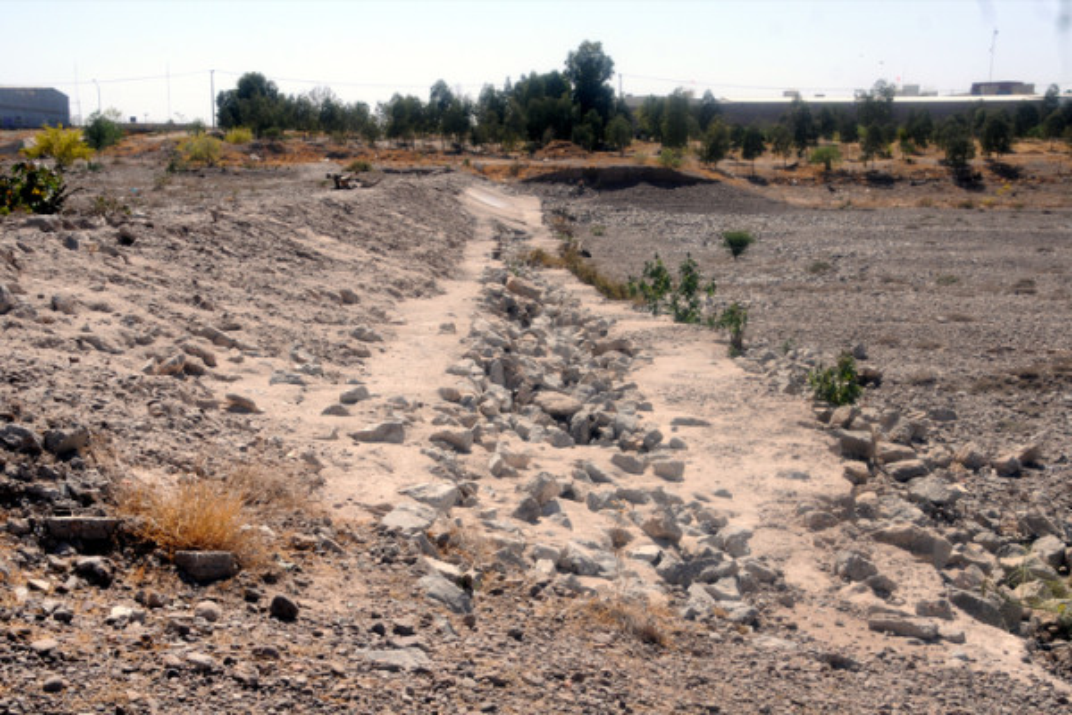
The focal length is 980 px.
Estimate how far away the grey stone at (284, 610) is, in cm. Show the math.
Edges: (268, 609), (299, 609)
Real size ≈ 14.4 cm
Size in pixels = 299 − 268 = 31 px
Depth = focal length × real size / size in pixels = 980 × 14.4 / 31 = 455.2 cm
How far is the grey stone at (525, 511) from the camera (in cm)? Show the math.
Edges: (517, 504), (540, 517)
Real size ≈ 19.4 cm
Size in pixels = √((540 − 517)² + (517 − 504)²) = 26 px
Depth = focal length × real size / size in pixels = 980 × 19.4 / 26 = 731.2 cm
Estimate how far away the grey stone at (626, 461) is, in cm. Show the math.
Edges: (613, 454), (644, 470)
Real size ≈ 32.8 cm
Size in pixels = √((644 − 613)² + (470 − 454)²) = 35 px
Depth = focal length × real size / size in pixels = 980 × 32.8 / 35 = 918.4 cm
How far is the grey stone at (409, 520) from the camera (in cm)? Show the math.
Edges: (381, 518), (437, 518)
Real size ≈ 34.4 cm
Size in pixels = 437 − 381 = 56 px
Depth = focal length × real size / size in pixels = 980 × 34.4 / 56 = 602.0 cm
